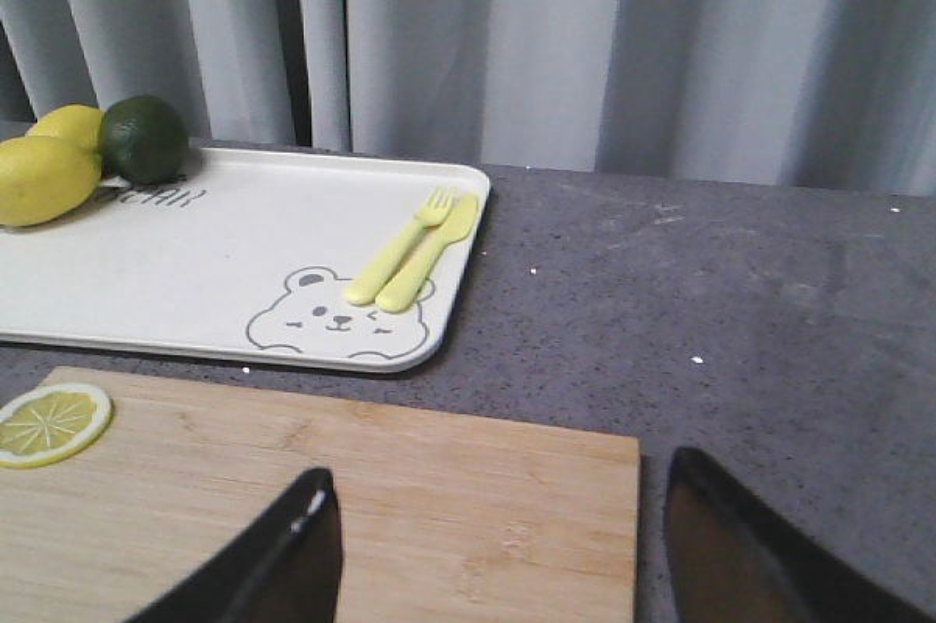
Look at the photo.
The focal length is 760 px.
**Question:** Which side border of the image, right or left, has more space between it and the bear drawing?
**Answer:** right

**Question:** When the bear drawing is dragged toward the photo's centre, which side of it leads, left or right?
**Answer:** right

